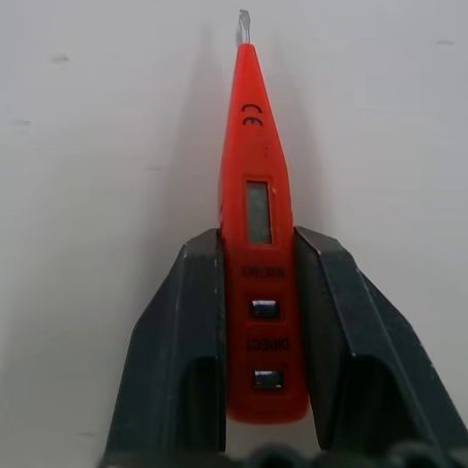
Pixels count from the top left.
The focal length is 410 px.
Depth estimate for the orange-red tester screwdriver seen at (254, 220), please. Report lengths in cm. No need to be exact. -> 9
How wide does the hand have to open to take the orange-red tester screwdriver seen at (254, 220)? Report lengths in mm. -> 15
